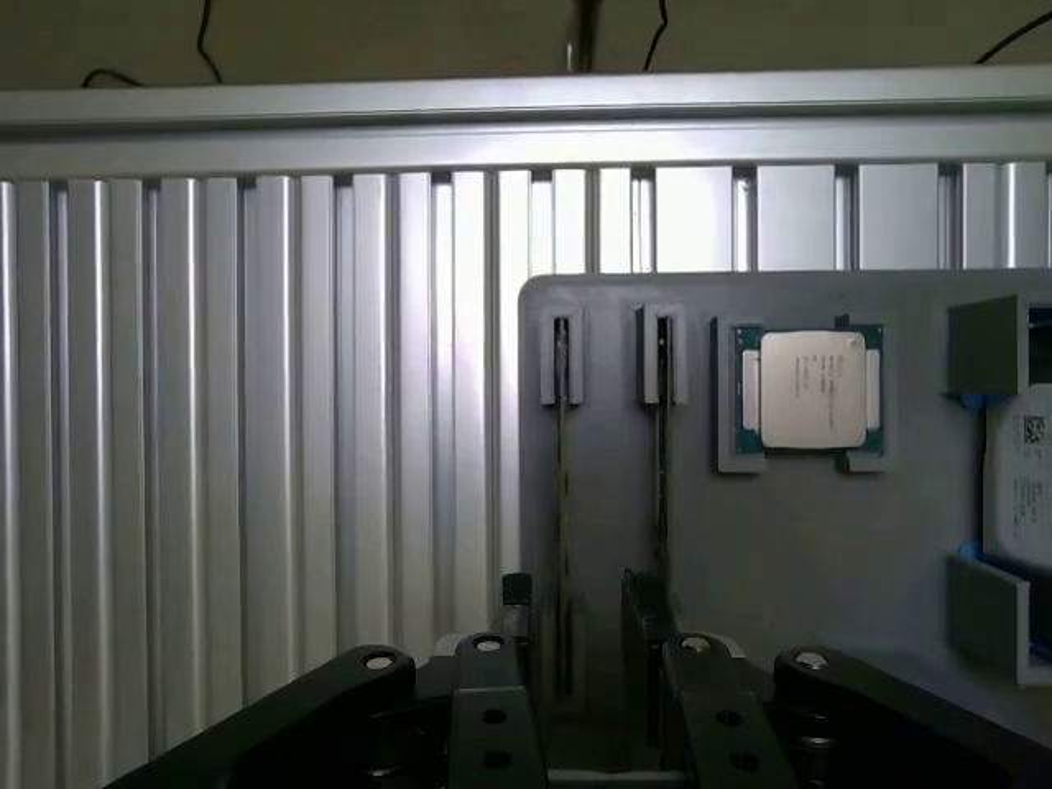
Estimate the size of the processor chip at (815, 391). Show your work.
True size ≈ 4.2 cm
Opposite edges: (815, 331), (815, 449)
Size in pixels = 449 − 331 = 118 px
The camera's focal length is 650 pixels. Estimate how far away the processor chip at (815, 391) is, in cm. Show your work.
Distance from the camera = focal length × true size / size in pixels = 650 × 4.2 / 118 = 23.1 cm
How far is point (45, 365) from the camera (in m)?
0.266
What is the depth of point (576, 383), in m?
0.226
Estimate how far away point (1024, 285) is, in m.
0.241
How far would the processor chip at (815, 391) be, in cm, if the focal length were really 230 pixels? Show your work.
Distance from the camera = focal length × true size / size in pixels = 230 × 4.2 / 118 = 8.2 cm
